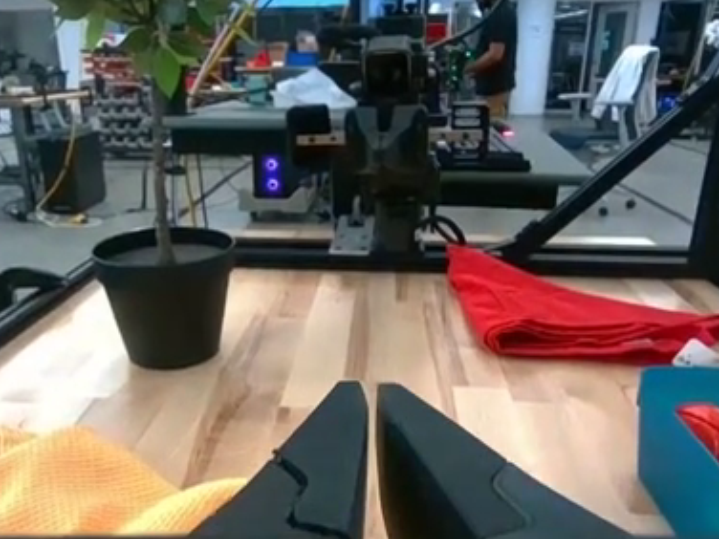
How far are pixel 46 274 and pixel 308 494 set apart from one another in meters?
0.665

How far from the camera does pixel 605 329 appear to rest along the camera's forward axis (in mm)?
569

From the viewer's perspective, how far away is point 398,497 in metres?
0.083

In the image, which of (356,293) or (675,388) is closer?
(675,388)

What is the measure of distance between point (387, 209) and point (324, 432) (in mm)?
674

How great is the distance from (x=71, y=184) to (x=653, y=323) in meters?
3.759

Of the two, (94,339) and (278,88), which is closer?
(94,339)

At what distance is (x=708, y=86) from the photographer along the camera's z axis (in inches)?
26.59

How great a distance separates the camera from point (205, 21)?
46.0cm

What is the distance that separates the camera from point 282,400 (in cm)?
47.4

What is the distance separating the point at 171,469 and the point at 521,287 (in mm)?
421

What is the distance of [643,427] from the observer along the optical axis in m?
0.390

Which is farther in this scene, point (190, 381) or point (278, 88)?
point (278, 88)

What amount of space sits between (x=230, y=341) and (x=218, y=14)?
0.916 feet

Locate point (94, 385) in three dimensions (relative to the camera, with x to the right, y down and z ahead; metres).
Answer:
(-0.216, 0.094, 0.485)

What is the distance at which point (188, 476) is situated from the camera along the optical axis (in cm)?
38.2

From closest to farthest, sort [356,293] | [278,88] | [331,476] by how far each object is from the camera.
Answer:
[331,476], [356,293], [278,88]

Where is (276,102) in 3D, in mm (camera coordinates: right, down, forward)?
(-169, -334, 1250)

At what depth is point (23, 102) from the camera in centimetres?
357.3

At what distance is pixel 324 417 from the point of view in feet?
0.291

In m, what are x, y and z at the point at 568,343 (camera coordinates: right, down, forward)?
(0.185, 0.066, 0.564)

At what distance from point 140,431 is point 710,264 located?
2.139 ft

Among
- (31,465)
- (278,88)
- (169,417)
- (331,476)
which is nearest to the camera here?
(331,476)
